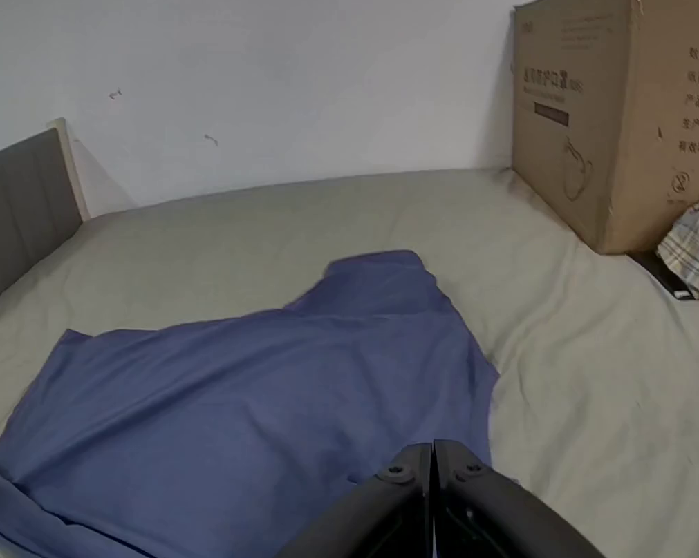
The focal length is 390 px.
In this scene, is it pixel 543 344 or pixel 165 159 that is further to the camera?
pixel 165 159

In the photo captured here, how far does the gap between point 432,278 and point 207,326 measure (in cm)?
32.9

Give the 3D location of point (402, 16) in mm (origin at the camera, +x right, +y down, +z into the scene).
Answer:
(110, -717, 918)

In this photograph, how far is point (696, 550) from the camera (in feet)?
0.565

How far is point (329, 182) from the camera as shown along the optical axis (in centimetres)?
110.8

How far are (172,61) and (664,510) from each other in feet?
4.686

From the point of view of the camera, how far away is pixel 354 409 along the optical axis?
0.382 metres

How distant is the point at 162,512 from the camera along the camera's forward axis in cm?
30.3

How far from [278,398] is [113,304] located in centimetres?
45.0

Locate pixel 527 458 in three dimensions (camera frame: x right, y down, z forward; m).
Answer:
(0.151, 0.163, 0.300)

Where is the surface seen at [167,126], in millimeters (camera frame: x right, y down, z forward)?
(-598, -471, 1130)

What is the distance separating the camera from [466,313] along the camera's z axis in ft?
1.630

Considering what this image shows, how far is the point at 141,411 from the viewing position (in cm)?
41.8

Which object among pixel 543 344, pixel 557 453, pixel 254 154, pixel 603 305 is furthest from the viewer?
pixel 254 154

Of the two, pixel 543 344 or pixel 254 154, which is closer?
pixel 543 344

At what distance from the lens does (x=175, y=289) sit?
0.670m

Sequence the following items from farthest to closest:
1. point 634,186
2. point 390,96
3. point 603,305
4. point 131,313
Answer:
1. point 390,96
2. point 131,313
3. point 634,186
4. point 603,305

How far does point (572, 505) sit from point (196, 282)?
25.51 inches

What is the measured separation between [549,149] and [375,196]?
431 mm

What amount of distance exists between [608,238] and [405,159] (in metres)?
0.687

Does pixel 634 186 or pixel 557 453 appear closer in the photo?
pixel 557 453

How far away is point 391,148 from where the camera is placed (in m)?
1.115

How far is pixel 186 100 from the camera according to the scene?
1.085 m
